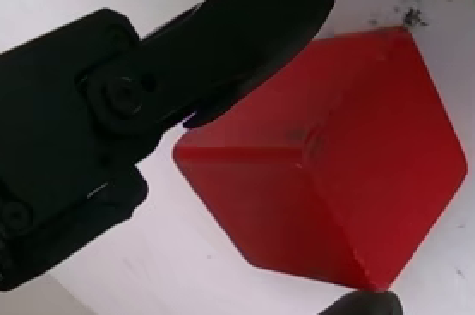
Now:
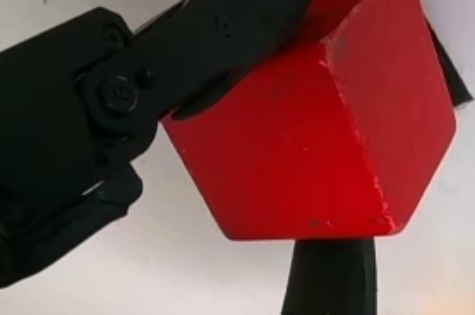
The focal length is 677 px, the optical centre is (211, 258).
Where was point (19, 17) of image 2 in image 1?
[462, 305]
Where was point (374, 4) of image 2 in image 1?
moved
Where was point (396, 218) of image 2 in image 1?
moved
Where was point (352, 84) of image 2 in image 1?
moved
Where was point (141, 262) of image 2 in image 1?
out of view
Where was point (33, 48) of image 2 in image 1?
on the gripper
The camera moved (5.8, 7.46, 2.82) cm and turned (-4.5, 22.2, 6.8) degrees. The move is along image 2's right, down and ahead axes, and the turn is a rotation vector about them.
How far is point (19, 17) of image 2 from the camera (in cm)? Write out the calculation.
In image 1: (462, 305)
Lens distortion: small
With the camera's turn undone = (462, 305) rotated by (4.5, -22.2, -6.8) degrees = (190, 237)
Disparity in y = 237 − 17 = 220 px
Pixels from centre = 237 − 258 = -21 px
Depth = (focal length × move down − pixels from centre × move ahead) / disparity = (677 × 7.46 − (-21) × 2.82) / 220 = (5050.42 − (-59.22)) / 220 = 5109.64 / 220 = 23.2 cm
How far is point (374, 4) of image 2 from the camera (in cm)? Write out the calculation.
In image 1: it moved, so can't triangulate
Estimated depth ≈ 13.3 cm
